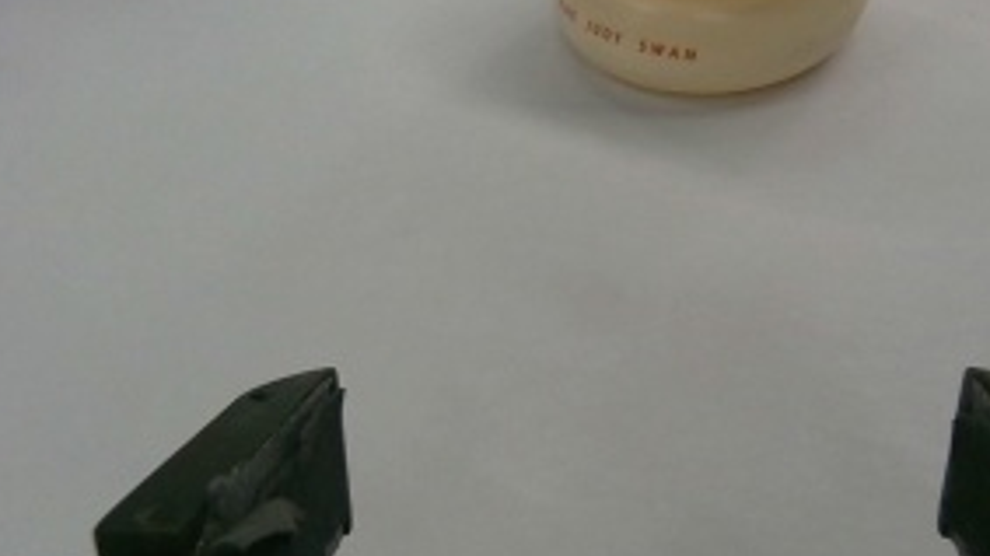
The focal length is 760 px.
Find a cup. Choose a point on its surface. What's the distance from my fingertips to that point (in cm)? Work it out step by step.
Where the fingertips would meet: pixel (632, 421), depth ≈ 11.2 cm
Cup: pixel (708, 29), depth ≈ 21.7 cm
Forward = object depth - fingertip depth = 21.7 - 11.2 = 10.5 cm
Right of the fingertips ≈ 3.0 cm
Down from the fingertips ≈ -10.6 cm
Total distance = sqrt(forward^2 + right^2 + down^2) = sqrt(10.5^2 + 3.0^2 + (-10.6)^2) = 15.2 cm
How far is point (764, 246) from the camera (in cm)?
20.1
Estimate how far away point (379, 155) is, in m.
0.238
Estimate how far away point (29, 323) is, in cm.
20.8
